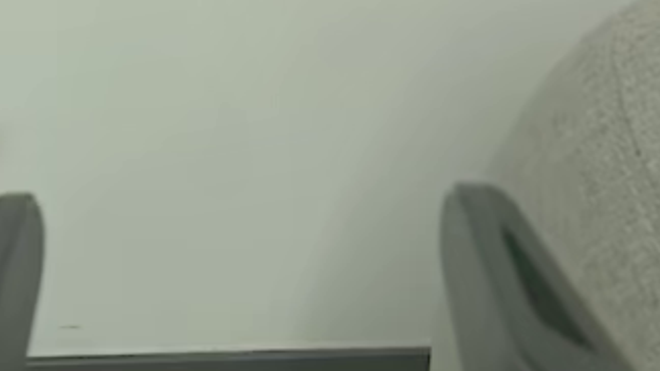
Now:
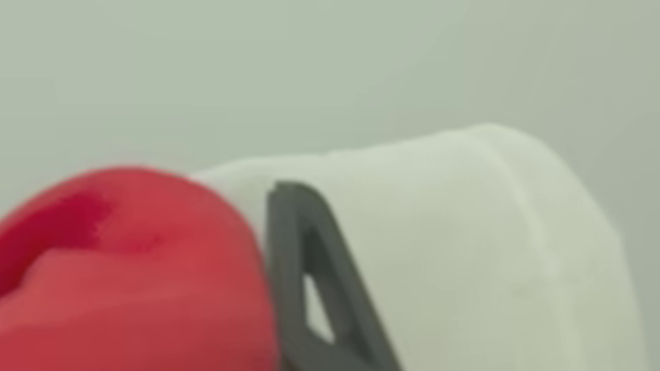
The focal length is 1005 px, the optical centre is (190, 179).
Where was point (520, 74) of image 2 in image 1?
out of view
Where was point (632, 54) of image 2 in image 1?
out of view
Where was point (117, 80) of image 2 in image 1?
out of view
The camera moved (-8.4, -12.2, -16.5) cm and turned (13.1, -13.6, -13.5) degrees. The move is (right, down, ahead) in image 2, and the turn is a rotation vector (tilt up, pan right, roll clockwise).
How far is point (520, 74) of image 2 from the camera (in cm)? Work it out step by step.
Same point in image 1: out of view, so can't triangulate
Estimated depth ≈ 48.4 cm
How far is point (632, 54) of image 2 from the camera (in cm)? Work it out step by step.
Same point in image 1: out of view, so can't triangulate
Estimated depth ≈ 46.0 cm
